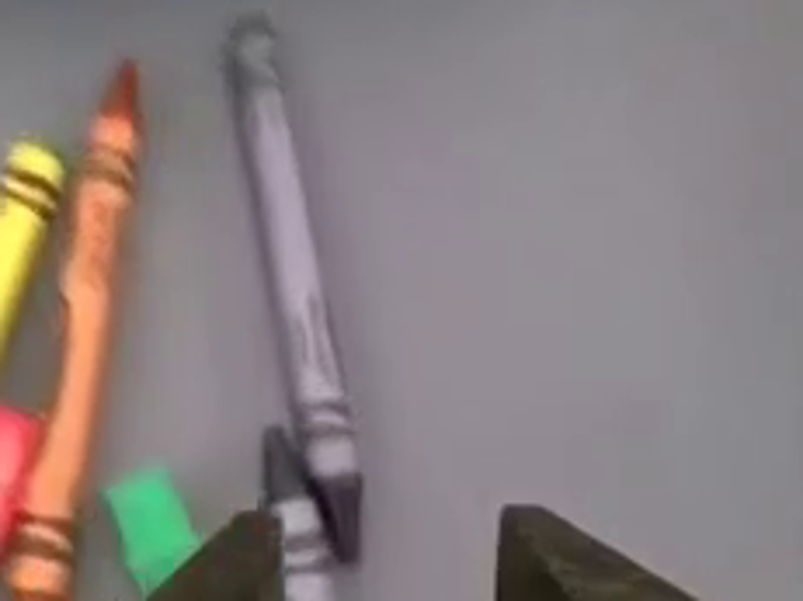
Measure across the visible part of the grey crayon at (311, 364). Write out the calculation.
True size: about 9.3 cm
Opposite edges: (243, 22), (351, 561)
Apparent size = sqrt((351 - 243)^2 + (561 - 22)^2) = 550 px
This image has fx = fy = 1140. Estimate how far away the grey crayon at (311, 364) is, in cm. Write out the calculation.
Distance from the camera = focal length * true size / apparent size = 1140 * 9.3 / 550 = 19.3 cm
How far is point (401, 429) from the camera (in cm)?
18.3
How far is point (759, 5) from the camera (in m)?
0.213
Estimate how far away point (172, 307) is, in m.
0.184
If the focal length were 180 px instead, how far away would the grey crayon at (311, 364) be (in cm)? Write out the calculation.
Distance from the camera = focal length * true size / apparent size = 180 * 9.3 / 550 = 3.0 cm
